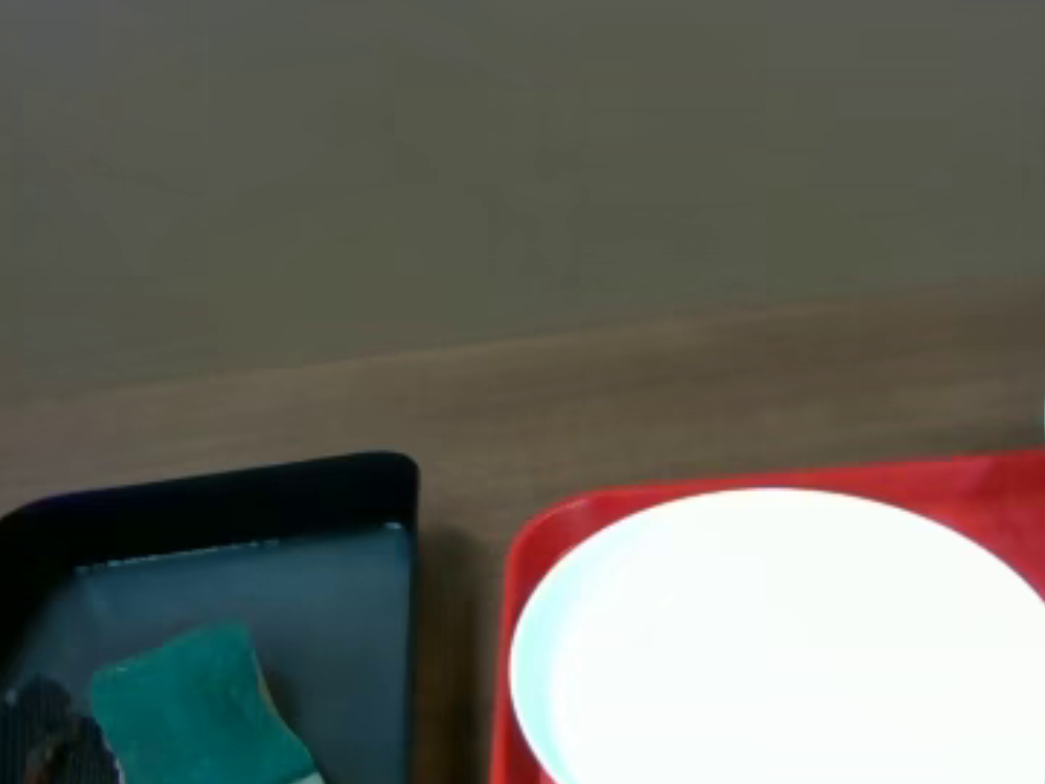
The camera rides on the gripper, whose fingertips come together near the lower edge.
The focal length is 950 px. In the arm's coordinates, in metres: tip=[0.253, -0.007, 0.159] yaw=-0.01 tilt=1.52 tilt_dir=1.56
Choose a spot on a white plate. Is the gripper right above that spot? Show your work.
White plate: pixel (796, 689)
Going straight down, the gripper lands: below the picture
Gap right in the picture ~ 0.060 m
Gap up in the picture ~ 0.173 m
Picture right, in the arm's axes = (cos(yaw), sin(yaw)) = (cos(-0.01), sin(-0.01)) = (1.000, -0.010)
Picture up, in the arm's axes = (-sin(yaw), cos(yaw)) = (0.010, 1.000)
Move = gap right * picture right + gap up * picture up = 0.060 * (1.000, -0.010) + 0.173 * (0.010, 1.000) = (0.062, 0.172) m
New position = tip + move = (0.253, -0.007) + (0.062, 0.172) = (0.315, 0.165) m
Distance to move = sqrt(0.062**2 + 0.172**2) = 0.183 m
Lined up (within 0.02 m)? 0.183 >= 0.02, so no
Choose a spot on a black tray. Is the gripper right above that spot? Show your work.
Black tray: pixel (268, 547)
Going straight down, the gripper lands: below the picture
Gap right in the picture ~ -0.157 m
Gap up in the picture ~ 0.279 m
Picture right, in the arm's axes = (cos(yaw), sin(yaw)) = (cos(-0.01), sin(-0.01)) = (1.000, -0.010)
Picture up, in the arm's axes = (-sin(yaw), cos(yaw)) = (0.010, 1.000)
Move = gap right * picture right + gap up * picture up = -0.157 * (1.000, -0.010) + 0.279 * (0.010, 1.000) = (-0.154, 0.281) m
New position = tip + move = (0.253, -0.007) + (-0.154, 0.281) = (0.099, 0.274) m
Distance to move = sqrt((-0.154)**2 + 0.281**2) = 0.320 m
Lined up (within 0.02 m)? 0.320 >= 0.02, so no
